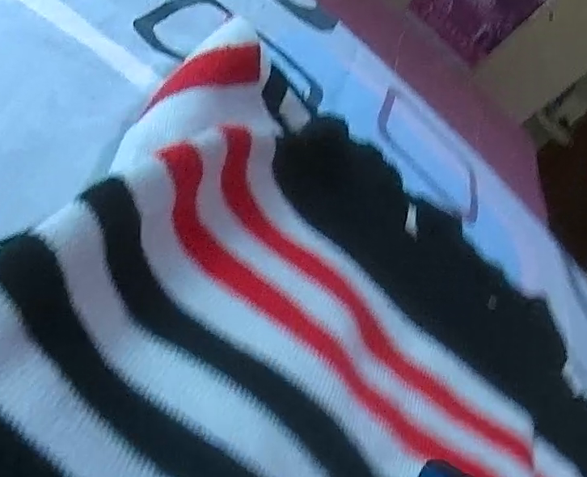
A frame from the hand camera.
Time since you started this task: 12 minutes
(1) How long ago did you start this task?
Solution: 12 minutes ago.
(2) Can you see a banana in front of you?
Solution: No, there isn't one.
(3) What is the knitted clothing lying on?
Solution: It is lying on a light-coloured cloth or sheet with a pattern of rounded outlines.
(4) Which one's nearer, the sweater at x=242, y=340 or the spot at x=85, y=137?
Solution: the sweater at x=242, y=340
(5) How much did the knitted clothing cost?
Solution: I can't tell from the photo.
